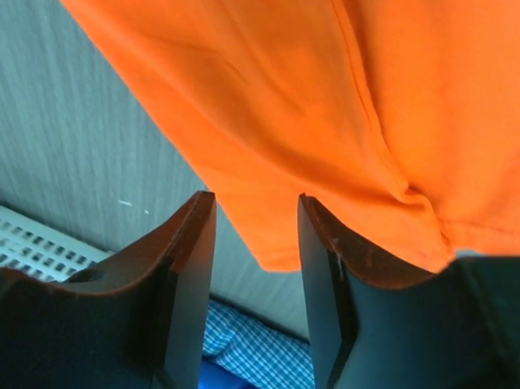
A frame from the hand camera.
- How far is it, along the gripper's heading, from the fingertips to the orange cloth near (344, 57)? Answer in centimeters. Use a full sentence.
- The forward offset of the orange cloth near (344, 57) from the gripper's fingertips along the gripper's axis is 4.1 cm.
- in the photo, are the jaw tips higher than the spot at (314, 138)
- No.
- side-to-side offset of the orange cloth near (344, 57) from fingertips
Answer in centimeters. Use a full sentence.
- The sideways correction needed to align the end effector with the orange cloth near (344, 57) is 3.4 cm to the right.
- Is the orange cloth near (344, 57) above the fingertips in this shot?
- Yes.
